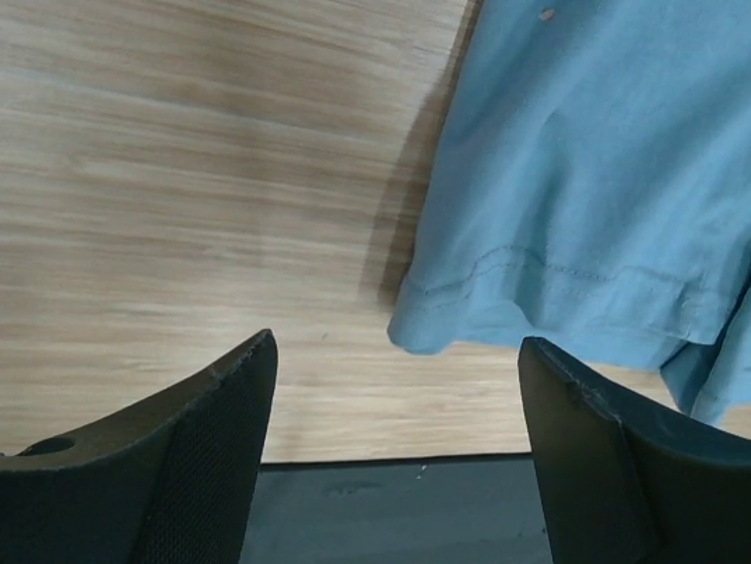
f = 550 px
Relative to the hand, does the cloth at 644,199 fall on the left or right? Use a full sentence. For alignment with the cloth at 644,199, the direction of travel is right.
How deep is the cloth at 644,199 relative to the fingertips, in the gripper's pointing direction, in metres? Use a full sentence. Counting only the direction the gripper points, the cloth at 644,199 is ahead of the jaw tips by 0.06 metres.
